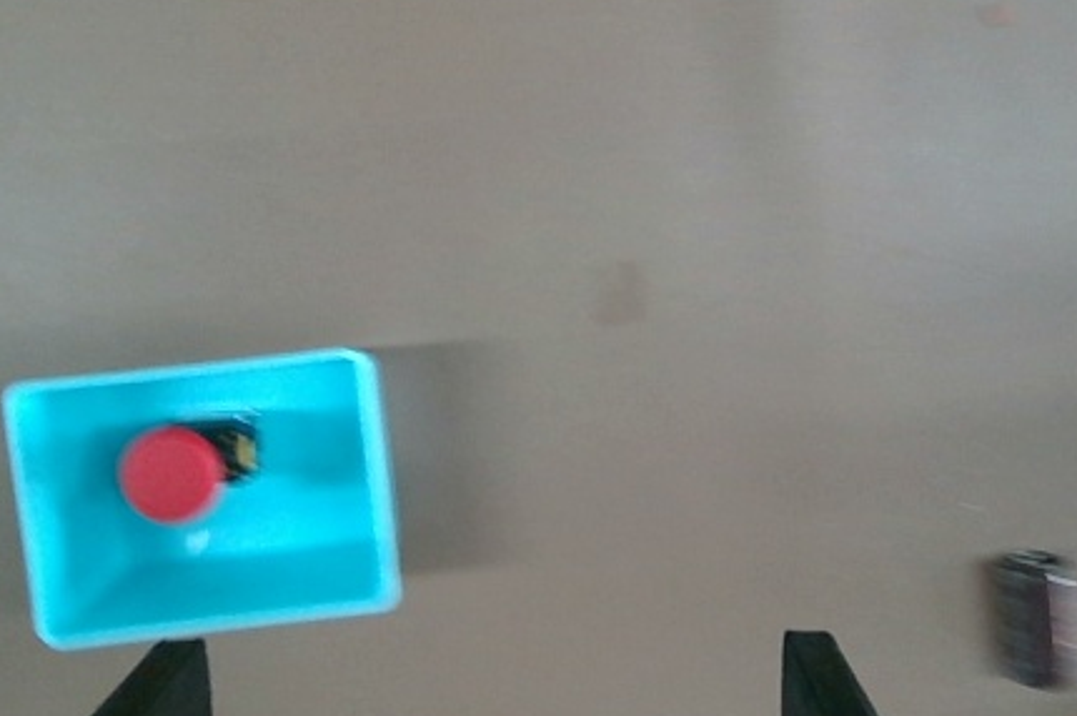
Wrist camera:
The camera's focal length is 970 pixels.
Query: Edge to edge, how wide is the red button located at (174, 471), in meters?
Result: approximately 0.041 meters
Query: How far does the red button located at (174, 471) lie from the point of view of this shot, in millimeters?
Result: approximately 401 millimeters
